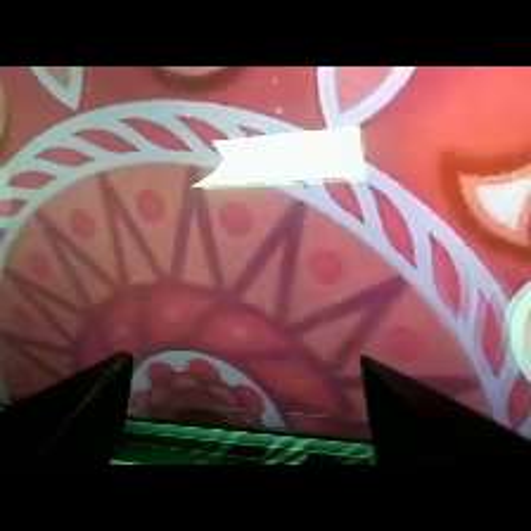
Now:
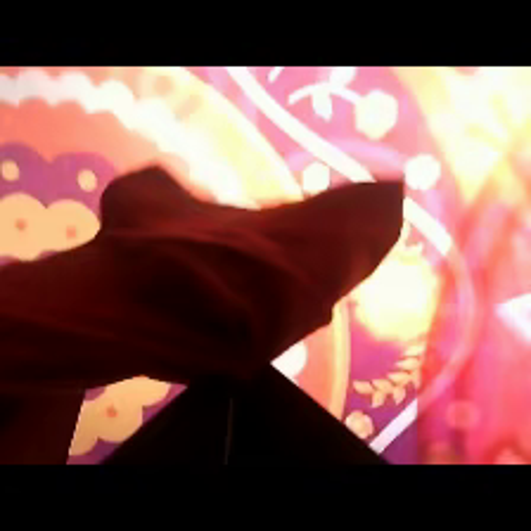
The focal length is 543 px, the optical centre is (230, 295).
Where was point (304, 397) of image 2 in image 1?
on the gripper
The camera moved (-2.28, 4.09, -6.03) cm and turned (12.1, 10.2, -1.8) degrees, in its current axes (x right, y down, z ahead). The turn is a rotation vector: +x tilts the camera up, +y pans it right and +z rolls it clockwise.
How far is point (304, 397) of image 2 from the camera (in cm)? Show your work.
In image 1: it moves with the camera, so can't triangulate
Estimated depth ~ 13.0 cm
